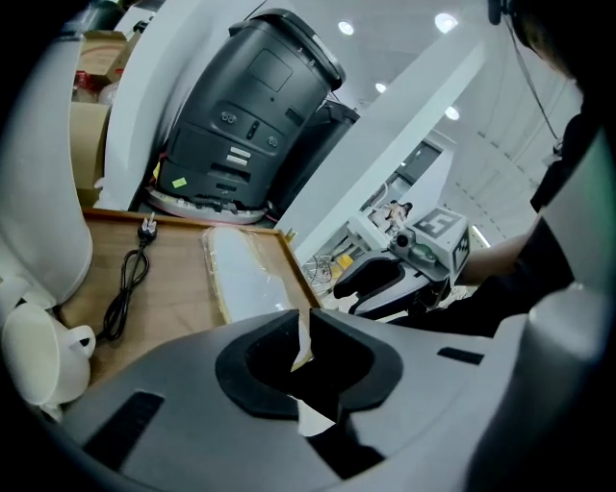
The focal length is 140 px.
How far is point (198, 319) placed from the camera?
0.160 m

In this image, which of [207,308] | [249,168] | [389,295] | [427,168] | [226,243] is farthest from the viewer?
[427,168]

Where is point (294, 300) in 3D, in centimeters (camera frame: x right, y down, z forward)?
(-2.6, 12.1, 28.9)

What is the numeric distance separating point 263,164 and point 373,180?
54.7 centimetres

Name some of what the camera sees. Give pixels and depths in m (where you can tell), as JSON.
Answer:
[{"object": "large black machine", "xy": [251, 105]}, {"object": "slippers", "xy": [243, 265], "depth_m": 0.236}]

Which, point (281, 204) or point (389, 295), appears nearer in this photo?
point (389, 295)

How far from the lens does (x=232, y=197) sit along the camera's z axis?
0.701 metres

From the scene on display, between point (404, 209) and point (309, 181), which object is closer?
point (309, 181)

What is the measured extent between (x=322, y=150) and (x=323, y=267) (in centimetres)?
96.5

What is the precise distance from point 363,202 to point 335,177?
8.32 inches

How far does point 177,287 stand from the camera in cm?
16.5

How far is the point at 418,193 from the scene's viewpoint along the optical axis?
4321mm

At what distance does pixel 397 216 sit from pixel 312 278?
329.2 cm

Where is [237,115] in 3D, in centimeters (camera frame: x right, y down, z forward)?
(-26.8, -49.4, 42.4)

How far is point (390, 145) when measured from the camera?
1.590 ft

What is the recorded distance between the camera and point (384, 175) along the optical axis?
0.630 metres

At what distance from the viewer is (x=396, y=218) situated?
10.853ft

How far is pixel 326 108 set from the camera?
31.15 inches
